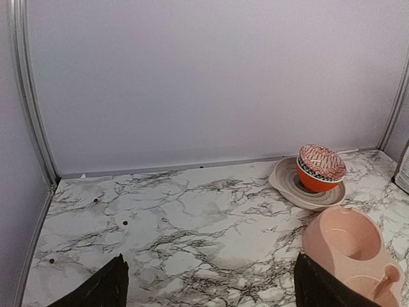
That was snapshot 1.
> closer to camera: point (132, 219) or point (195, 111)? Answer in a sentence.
Of point (132, 219) and point (195, 111), the one in front from the camera's view is point (132, 219).
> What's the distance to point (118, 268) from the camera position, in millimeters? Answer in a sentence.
The z-distance from the camera to point (118, 268) is 84 mm.
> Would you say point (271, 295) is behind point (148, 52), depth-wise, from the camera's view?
no
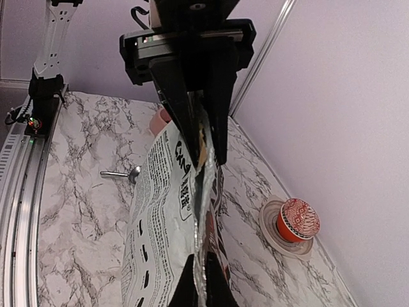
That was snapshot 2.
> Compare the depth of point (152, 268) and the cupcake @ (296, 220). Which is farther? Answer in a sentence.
Looking at point (152, 268) and the cupcake @ (296, 220), the one further back is the cupcake @ (296, 220).
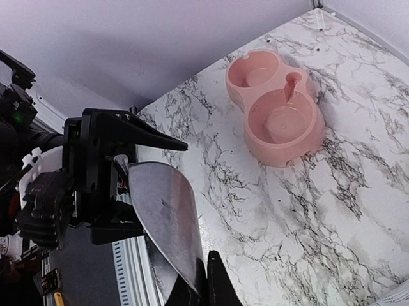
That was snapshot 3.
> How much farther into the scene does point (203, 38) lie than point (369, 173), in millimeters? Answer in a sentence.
Relative to the camera, point (203, 38) is deeper than point (369, 173) by 313 mm.
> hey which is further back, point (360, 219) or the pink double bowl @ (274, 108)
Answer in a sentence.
Between point (360, 219) and the pink double bowl @ (274, 108), the object deeper in the scene is the pink double bowl @ (274, 108).
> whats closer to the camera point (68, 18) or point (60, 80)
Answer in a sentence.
In the comparison between point (68, 18) and point (60, 80), the closer to the camera is point (68, 18).
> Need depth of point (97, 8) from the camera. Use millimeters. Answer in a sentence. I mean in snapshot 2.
By my estimate, point (97, 8) is 563 mm from the camera.
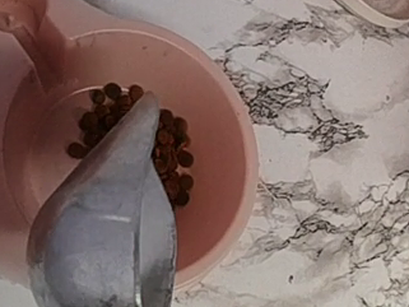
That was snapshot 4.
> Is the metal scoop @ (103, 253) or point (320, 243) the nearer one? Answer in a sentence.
Of the metal scoop @ (103, 253) and point (320, 243), the camera is closer to the metal scoop @ (103, 253).
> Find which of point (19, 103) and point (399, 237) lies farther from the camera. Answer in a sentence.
Of point (19, 103) and point (399, 237), the camera is farther from point (399, 237).
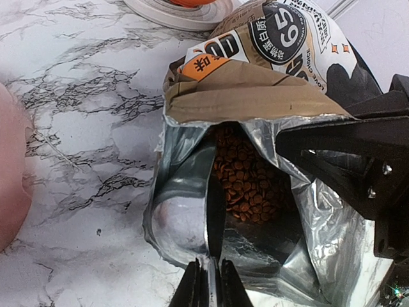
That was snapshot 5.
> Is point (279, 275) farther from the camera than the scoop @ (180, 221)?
yes
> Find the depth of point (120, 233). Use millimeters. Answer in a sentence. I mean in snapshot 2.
Point (120, 233) is at a depth of 379 mm.
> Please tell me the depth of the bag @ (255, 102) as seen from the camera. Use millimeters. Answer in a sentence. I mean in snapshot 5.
Measured from the camera, the bag @ (255, 102) is 88 mm away.
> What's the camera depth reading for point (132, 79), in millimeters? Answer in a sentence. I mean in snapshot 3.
Measured from the camera, point (132, 79) is 650 mm away.
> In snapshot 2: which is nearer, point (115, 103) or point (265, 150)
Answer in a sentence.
Of point (115, 103) and point (265, 150), the lower depth value goes to point (115, 103).
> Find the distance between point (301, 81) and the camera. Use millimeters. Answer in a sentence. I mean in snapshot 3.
The depth at point (301, 81) is 380 mm.
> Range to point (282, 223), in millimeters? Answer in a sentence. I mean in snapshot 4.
From the lens, point (282, 223) is about 290 mm away.
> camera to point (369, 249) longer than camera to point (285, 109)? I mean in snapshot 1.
no
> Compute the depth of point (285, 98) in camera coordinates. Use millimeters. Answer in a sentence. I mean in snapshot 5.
Along the camera's viewing axis, point (285, 98) is 87 mm out.
